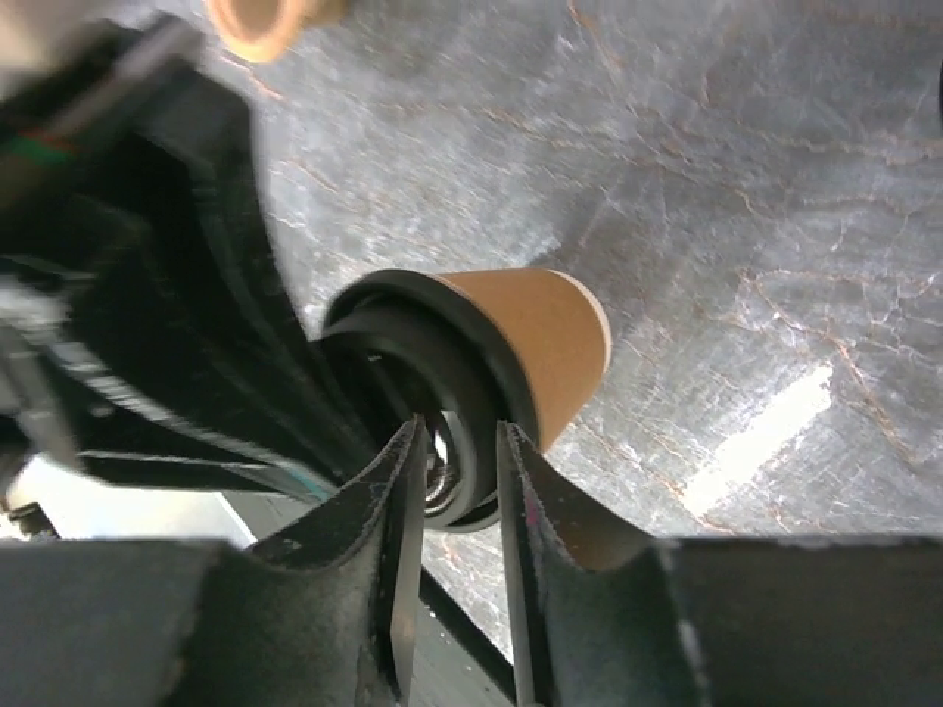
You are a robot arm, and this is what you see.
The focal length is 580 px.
Q1. gripper has to go left to reach the cup located at (551, 345)?
A1. No.

Q2. Along the gripper's pointing direction, would the cup located at (551, 345) lie beyond a 10cm advance?
A2. No.

